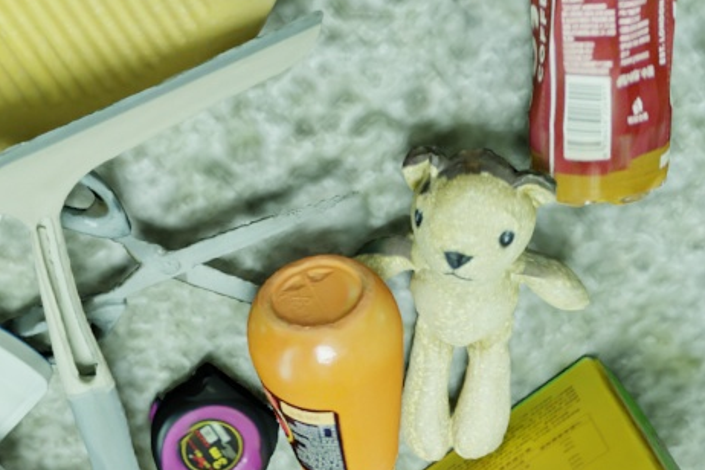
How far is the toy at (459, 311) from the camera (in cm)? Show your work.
Edges: (473, 150), (473, 460)
Actual size ~ 13.6 cm
Apparent size = 460 - 150 = 310 px
Focal length ~ 1400 px
Depth = focal length * actual size / apparent size = 1400 * 13.6 / 310 = 61.4 cm
